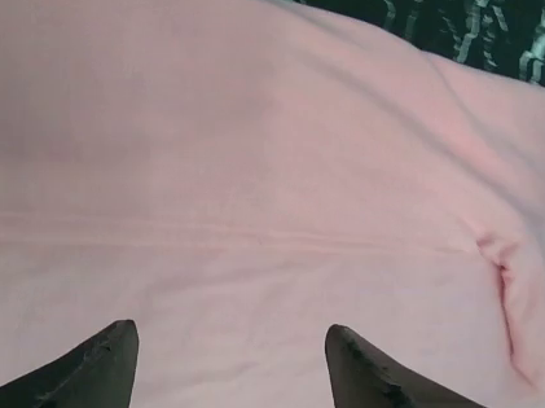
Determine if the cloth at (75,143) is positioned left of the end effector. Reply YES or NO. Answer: YES
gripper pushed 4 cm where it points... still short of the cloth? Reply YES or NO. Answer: YES
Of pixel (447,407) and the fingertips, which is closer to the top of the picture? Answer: the fingertips
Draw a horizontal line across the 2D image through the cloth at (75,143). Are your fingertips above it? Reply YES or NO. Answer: NO
